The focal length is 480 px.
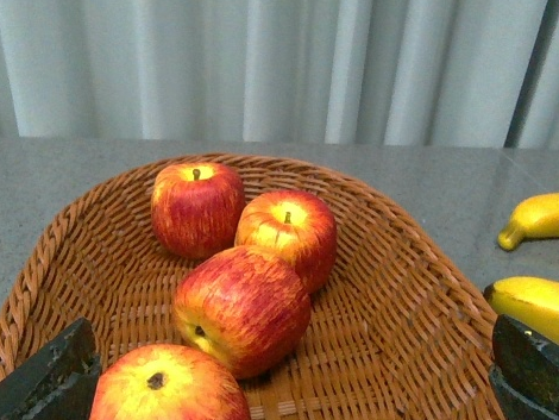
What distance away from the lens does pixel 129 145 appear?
0.599 metres

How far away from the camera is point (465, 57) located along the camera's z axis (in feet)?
2.066

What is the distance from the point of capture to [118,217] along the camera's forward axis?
346mm

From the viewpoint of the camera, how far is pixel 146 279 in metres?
0.336

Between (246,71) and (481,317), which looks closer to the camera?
(481,317)

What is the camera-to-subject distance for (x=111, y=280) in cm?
31.9

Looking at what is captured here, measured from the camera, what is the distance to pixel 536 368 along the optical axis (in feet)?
0.282

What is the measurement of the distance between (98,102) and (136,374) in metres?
0.541

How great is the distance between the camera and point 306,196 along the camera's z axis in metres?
0.321

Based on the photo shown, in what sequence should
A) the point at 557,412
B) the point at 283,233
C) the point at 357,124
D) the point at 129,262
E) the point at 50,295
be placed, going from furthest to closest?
the point at 357,124 > the point at 129,262 > the point at 283,233 > the point at 50,295 > the point at 557,412

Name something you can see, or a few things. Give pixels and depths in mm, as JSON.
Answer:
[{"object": "wicker basket", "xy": [397, 325], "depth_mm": 284}]

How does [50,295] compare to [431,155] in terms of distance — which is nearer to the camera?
[50,295]

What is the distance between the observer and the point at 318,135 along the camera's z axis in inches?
25.99

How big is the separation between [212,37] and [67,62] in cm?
18.8

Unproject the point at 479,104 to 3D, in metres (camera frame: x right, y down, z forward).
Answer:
(0.260, -0.137, 0.642)

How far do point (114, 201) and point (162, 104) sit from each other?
0.288 meters

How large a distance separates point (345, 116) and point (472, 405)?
0.464 meters

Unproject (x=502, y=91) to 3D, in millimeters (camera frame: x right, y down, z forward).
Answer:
(281, -150, 626)
